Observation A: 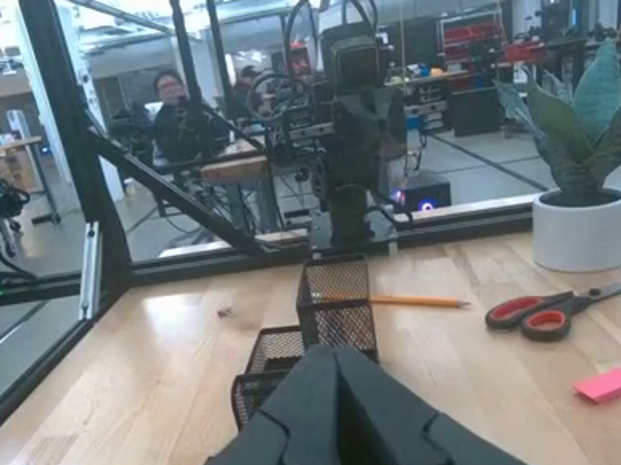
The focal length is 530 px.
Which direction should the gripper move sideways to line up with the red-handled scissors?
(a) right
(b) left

(a) right

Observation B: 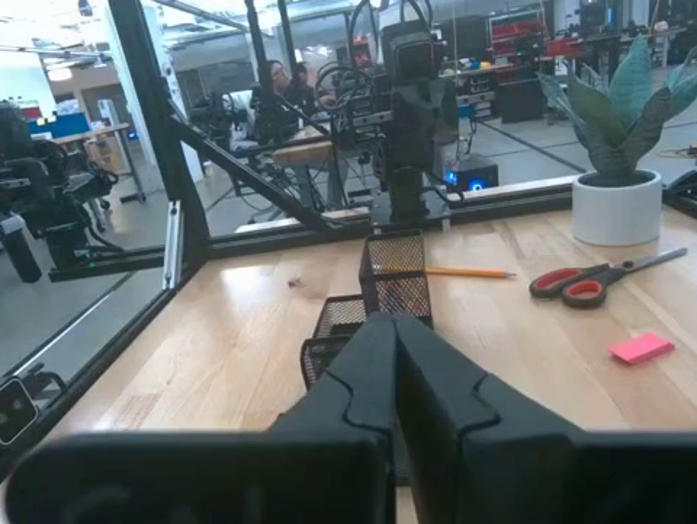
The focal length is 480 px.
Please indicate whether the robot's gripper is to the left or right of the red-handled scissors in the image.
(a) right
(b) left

(b) left

